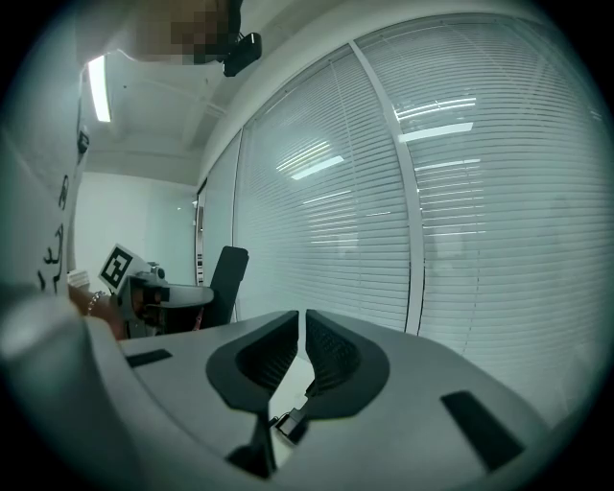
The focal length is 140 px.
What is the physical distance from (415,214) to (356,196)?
0.654ft

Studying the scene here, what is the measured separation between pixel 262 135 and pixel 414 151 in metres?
0.954

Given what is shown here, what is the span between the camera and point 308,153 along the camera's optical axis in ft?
1.921

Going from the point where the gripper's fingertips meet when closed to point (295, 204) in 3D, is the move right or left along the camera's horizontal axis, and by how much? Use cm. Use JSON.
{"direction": "left", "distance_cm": 5.0}

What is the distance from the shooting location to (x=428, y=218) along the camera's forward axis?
0.311 meters

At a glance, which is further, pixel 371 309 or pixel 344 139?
pixel 344 139

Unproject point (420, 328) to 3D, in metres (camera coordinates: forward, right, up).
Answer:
(0.306, 0.312, -0.236)

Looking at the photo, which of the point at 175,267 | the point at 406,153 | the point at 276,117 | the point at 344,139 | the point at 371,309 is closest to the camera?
the point at 406,153

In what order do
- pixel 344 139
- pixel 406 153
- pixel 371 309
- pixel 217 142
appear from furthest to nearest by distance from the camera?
pixel 217 142, pixel 344 139, pixel 371 309, pixel 406 153

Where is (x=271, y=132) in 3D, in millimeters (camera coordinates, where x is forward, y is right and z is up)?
(779, -228, 706)

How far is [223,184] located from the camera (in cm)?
123.4

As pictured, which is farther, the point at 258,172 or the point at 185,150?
the point at 185,150

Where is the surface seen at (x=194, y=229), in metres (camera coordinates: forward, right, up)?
(2.361, -2.179, 0.263)

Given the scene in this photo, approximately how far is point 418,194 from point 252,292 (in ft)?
3.011

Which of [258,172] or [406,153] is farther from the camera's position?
[258,172]

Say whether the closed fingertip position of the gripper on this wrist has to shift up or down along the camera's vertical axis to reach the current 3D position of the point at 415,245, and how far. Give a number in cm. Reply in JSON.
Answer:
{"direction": "up", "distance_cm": 4.7}

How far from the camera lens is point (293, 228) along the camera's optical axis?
2.064ft

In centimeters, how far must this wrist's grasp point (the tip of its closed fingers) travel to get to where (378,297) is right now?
38.3

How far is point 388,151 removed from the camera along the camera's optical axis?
37.6 centimetres

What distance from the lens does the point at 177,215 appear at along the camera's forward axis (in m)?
2.155

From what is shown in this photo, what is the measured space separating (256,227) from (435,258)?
81.5 cm

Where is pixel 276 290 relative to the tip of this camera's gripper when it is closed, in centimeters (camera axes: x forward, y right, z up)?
(58.0, -14.6, -17.8)

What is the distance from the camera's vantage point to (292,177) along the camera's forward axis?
0.643 m

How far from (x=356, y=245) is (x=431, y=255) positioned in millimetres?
218

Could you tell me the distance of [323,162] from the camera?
53.4 centimetres

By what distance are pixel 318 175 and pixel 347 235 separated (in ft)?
0.914

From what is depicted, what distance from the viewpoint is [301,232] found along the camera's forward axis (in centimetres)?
59.6
